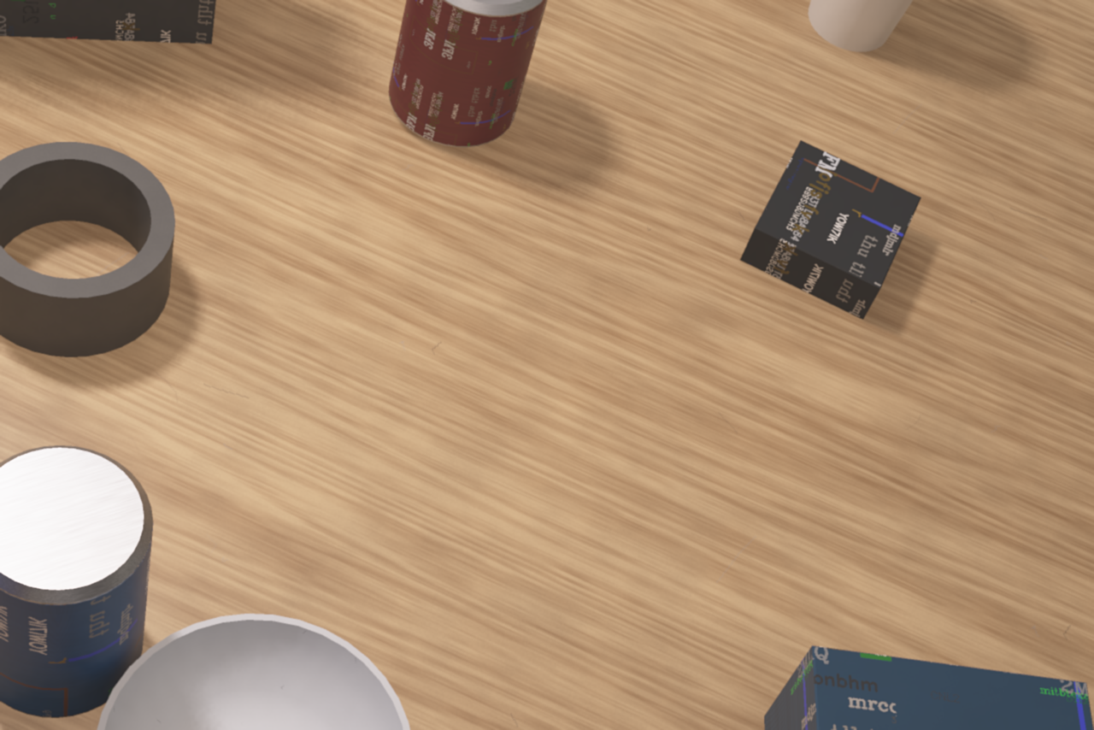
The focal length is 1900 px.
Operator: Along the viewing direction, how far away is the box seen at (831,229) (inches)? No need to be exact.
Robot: 42
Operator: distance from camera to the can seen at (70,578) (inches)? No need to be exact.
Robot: 29
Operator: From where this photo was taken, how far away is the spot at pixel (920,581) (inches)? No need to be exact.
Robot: 38
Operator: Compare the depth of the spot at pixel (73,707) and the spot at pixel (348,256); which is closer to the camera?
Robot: spot at pixel (73,707)
